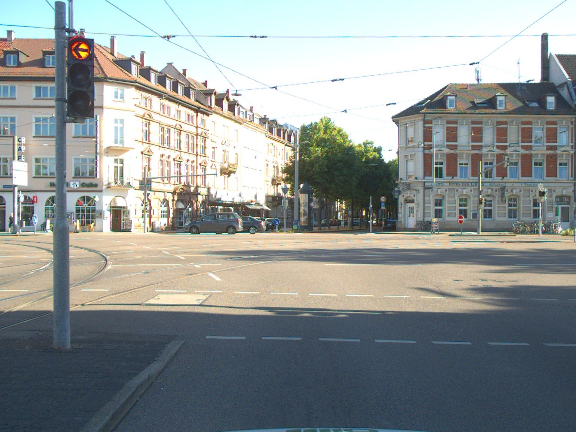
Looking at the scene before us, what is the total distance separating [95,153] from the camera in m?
57.5

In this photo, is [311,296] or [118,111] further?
[118,111]

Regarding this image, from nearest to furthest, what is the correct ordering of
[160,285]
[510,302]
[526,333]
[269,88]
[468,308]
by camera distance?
[526,333] → [468,308] → [510,302] → [160,285] → [269,88]

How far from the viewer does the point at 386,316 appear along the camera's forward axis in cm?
858

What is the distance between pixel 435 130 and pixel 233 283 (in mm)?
49198

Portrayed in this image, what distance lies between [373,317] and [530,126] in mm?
54999

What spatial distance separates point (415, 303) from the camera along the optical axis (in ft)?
32.4

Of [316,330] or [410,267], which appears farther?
[410,267]

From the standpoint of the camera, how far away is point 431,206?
5752cm

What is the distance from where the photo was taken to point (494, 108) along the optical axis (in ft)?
189

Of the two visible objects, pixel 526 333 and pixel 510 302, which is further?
pixel 510 302

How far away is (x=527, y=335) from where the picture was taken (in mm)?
7434

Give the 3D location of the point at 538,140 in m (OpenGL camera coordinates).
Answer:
(25.20, 7.22, -57.90)

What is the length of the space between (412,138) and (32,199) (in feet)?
131

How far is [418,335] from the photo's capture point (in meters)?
7.32

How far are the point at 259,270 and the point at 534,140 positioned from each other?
166 feet

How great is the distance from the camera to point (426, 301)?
10070mm

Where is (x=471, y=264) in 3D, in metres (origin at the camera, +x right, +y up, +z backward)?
(5.40, -1.37, -16.99)

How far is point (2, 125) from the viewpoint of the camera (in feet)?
189

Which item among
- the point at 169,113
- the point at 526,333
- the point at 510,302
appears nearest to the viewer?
the point at 526,333

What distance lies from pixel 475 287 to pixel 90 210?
187 ft

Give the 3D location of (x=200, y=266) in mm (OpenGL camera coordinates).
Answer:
(-2327, -1289, -15492)

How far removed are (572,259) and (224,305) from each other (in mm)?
14044
